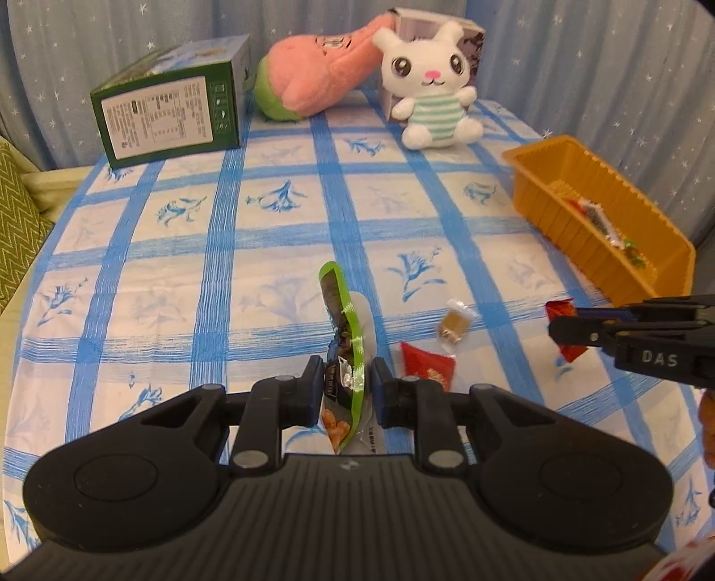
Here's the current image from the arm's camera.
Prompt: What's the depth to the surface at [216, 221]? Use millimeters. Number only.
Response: 317

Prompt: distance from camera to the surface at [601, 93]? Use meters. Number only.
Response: 0.52

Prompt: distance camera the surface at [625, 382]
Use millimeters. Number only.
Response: 229

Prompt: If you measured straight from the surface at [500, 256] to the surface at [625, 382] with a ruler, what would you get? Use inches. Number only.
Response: 7

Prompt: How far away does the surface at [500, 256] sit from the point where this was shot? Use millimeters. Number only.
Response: 317

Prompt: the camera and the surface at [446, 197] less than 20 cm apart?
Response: No.

